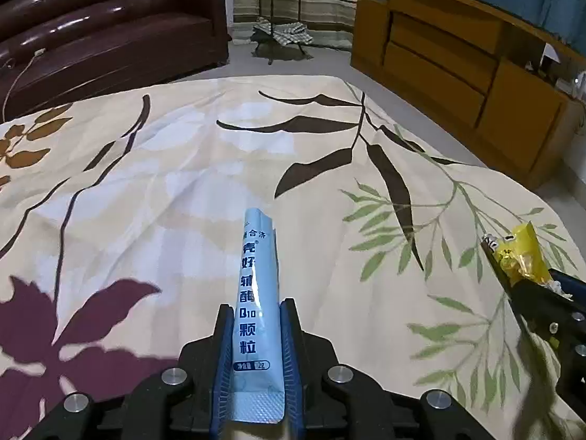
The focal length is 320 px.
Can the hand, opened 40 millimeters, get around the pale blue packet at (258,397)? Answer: Yes
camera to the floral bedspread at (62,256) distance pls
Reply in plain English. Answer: I'd estimate 153 millimeters.
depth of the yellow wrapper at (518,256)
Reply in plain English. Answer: Close to 132 millimeters.
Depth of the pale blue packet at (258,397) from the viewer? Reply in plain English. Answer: Depth: 94 millimeters.
